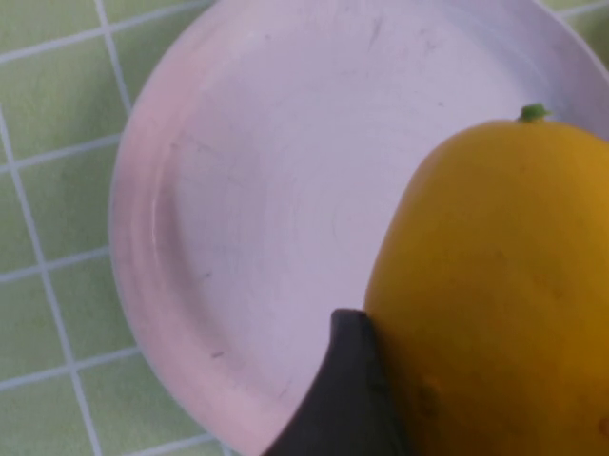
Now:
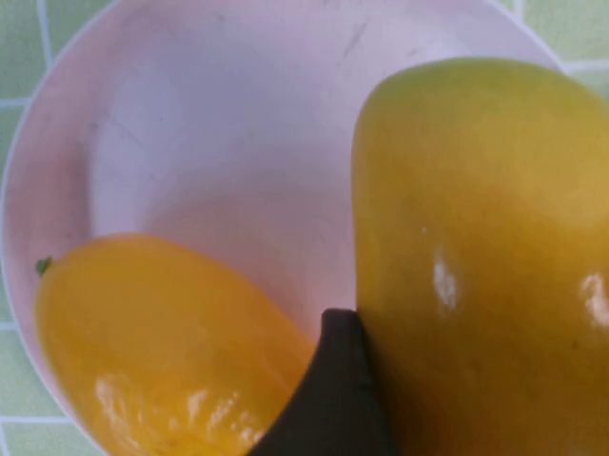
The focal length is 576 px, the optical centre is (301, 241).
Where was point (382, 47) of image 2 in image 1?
[397, 34]
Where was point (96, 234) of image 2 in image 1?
[186, 242]
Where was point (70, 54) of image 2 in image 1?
[158, 79]
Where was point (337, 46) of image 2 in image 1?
[363, 40]
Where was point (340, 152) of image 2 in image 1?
[382, 123]
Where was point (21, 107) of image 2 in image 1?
[105, 148]
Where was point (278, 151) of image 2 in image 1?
[332, 134]
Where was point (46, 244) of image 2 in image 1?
[146, 256]
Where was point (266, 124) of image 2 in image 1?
[318, 114]
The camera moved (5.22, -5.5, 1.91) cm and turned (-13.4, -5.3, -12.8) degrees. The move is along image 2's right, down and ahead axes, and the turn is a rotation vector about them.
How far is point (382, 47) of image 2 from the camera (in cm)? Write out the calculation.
In image 1: (397, 34)
Lens distortion: small
Corrected for the turn = (397, 34) rotated by (13.4, 5.3, 12.8) degrees = (535, -104)
Disparity in x = 535 - 382 = 153 px
Pixels from centre = 535 - 301 = 234 px
Depth = (focal length * move right - pixels from centre * move ahead) / disparity = (576 * 5.22 - 234 * 1.91) / 153 = (3006.72 - 446.94) / 153 = 2559.78 / 153 = 16.7 cm
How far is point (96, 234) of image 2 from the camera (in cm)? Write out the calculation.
In image 1: (186, 242)
Lens distortion: small
Corrected for the turn = (186, 242) rotated by (13.4, 5.3, 12.8) degrees = (255, 86)
Disparity in x = 255 - 96 = 159 px
Pixels from centre = 255 - 301 = -46 px
Depth = (focal length * move right - pixels from centre * move ahead) / disparity = (576 * 5.22 - (-46) * 1.91) / 159 = (3006.72 - (-87.86)) / 159 = 3094.58 / 159 = 19.5 cm
